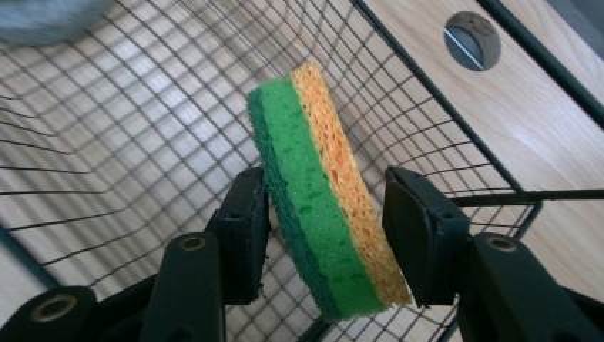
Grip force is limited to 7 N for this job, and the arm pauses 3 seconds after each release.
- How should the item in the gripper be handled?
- Squeeze it gently, just enough to keep it from slipping, since it is soft and compresses easily.
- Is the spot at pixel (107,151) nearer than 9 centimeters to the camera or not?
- No.
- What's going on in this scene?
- A black two-fingered gripper is holding a green and orange sponge over a dark wire mesh basket. The basket rests on a light wood-look surface. A blurry grey object is partly visible in the top left corner.
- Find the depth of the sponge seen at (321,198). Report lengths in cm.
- Approximately 7.6 centimeters.
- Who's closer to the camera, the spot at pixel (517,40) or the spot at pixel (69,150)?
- The spot at pixel (517,40).
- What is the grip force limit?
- The grip force limit is 7 N.
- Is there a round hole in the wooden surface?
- Yes, near the top right.
